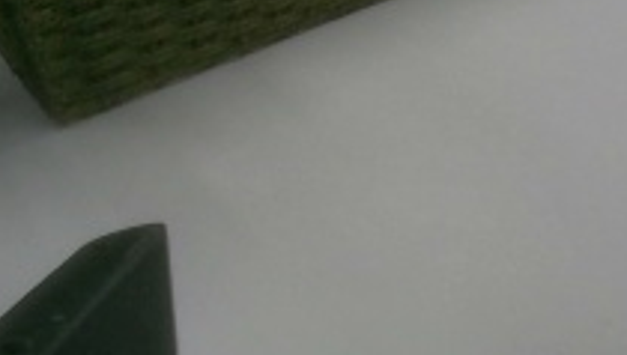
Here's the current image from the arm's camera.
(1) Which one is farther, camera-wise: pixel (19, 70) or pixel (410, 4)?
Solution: Pixel (410, 4).
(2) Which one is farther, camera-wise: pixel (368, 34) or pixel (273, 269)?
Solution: Pixel (368, 34).
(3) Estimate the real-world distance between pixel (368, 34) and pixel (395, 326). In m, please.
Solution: About 0.230 meters.
